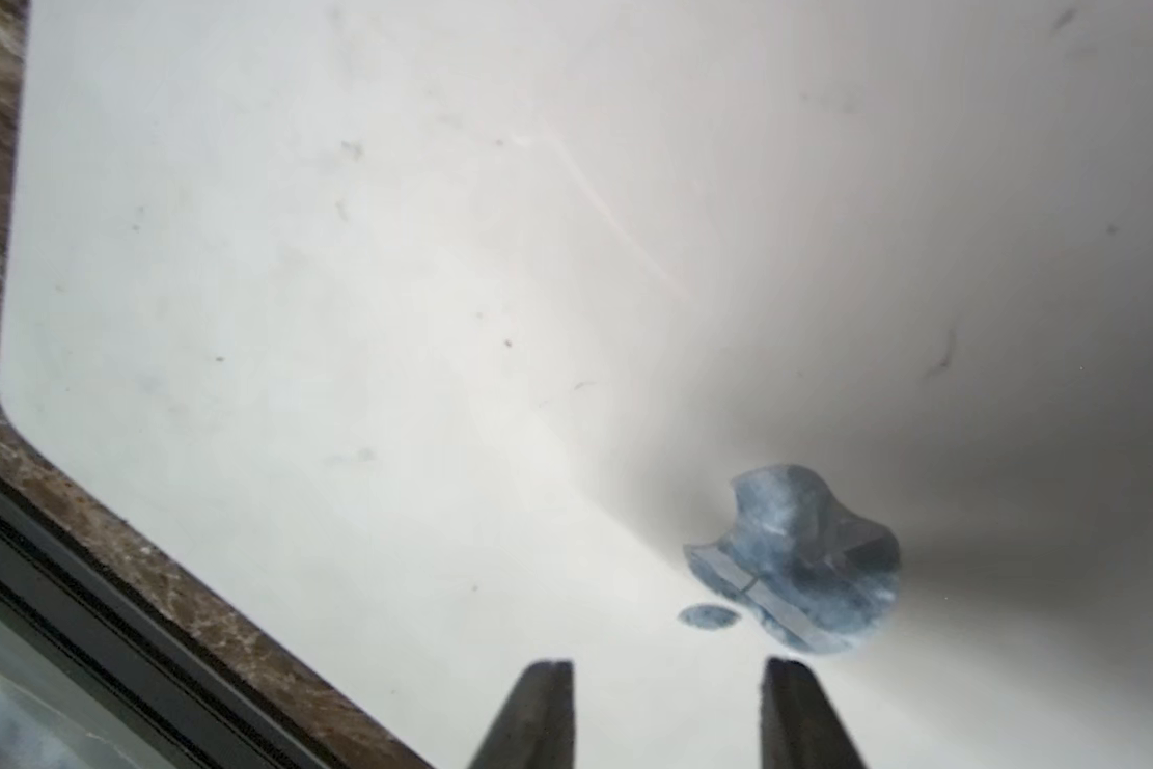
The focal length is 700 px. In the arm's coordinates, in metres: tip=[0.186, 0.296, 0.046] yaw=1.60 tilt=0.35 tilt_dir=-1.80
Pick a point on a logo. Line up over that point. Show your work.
Logo: pixel (803, 553)
Where the gripper would land: (708, 561)
Offset right in the image ≈ 0.015 m
Offset up in the image ≈ 0.008 m
Image right, in the arm's axes = (cos(yaw), sin(yaw)) = (cos(1.60), sin(1.60)) = (-0.029, 1.000)
Image up, in the arm's axes = (-sin(yaw), cos(yaw)) = (-1.000, -0.029)
Move = offset right · image right + offset up · image up = 0.015 · (-0.029, 1.000) + 0.008 · (-1.000, -0.029) = (-0.008, 0.015) m
New position = tip + move = (0.186, 0.296) + (-0.008, 0.015) = (0.178, 0.311) m
Length of the move = √((-0.008)² + 0.015²) = 0.017 m
Lined up before moving (within 0.02 m)? 0.017 < 0.02, so yes
